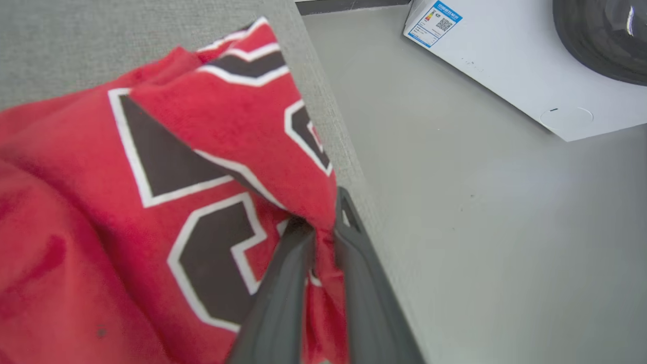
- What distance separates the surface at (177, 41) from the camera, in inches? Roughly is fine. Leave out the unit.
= 5
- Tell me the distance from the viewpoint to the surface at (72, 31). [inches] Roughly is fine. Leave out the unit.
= 5
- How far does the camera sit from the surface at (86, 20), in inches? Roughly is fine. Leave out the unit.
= 5
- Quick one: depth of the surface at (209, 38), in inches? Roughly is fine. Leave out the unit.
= 6
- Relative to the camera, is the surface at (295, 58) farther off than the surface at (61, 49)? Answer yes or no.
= Yes
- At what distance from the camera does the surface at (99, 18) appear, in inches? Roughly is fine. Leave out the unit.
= 5
